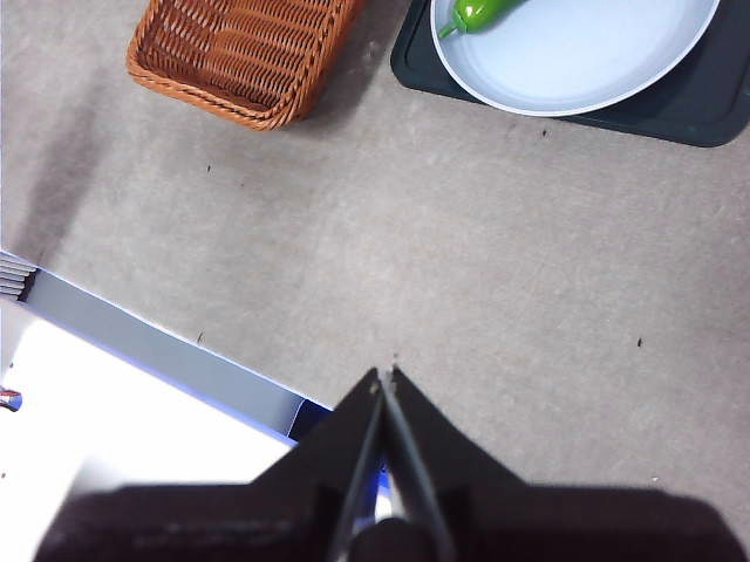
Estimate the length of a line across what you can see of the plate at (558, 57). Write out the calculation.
True size ≈ 16.1 cm
Opposite edges: (441, 58), (681, 58)
Size in the image = 681 - 441 = 240 px
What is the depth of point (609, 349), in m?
0.352
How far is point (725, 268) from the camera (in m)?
0.339
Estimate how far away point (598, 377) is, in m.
0.351
